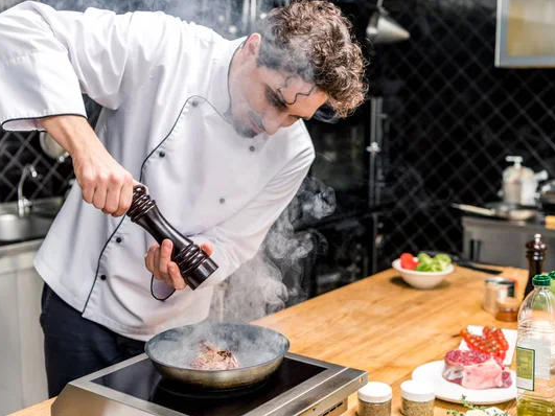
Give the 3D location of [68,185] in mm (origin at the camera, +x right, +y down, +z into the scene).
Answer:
(-1189, -128, 3739)

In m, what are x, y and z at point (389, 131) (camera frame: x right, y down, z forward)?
(0.89, -0.61, 5.19)

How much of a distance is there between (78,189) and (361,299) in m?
1.08

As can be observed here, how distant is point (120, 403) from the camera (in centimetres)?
121

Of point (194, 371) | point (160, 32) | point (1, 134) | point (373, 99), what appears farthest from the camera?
point (373, 99)

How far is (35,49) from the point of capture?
1.43 meters

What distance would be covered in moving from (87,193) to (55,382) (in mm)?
891

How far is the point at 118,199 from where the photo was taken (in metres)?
1.27

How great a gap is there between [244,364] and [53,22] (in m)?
0.90

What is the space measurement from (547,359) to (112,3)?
259cm

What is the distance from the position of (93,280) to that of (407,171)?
3.62 meters

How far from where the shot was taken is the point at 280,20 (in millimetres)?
1642

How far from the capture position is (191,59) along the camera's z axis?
6.05 feet

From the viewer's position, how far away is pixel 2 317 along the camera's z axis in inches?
112

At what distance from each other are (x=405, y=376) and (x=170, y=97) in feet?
3.22

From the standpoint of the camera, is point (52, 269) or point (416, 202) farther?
point (416, 202)

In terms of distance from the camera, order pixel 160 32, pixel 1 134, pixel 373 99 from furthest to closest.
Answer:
pixel 373 99
pixel 1 134
pixel 160 32

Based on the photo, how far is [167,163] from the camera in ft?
5.92

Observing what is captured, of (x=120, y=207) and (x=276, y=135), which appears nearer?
(x=120, y=207)

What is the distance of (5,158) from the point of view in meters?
3.45

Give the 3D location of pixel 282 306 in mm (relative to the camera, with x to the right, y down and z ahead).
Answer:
(20, 383, 2533)

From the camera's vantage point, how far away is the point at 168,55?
1.80 meters

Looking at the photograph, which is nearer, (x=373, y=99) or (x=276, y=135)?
(x=276, y=135)
